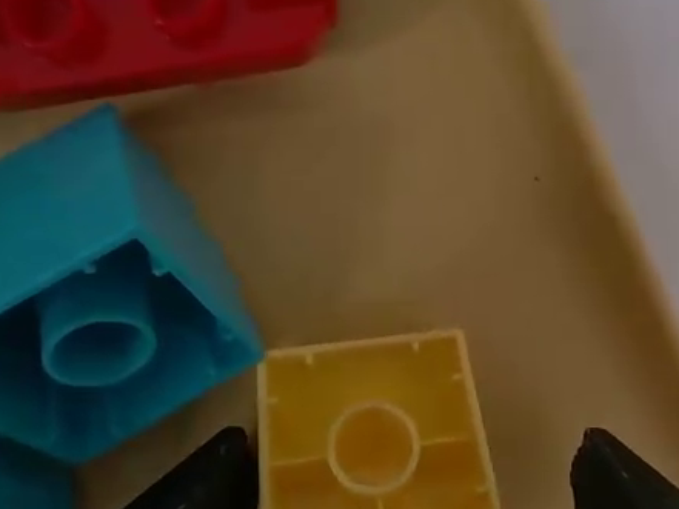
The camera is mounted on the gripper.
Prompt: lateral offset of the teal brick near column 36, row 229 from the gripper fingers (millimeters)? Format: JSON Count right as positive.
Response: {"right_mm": -45}

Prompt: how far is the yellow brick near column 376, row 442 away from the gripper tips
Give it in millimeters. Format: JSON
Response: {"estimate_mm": 10}

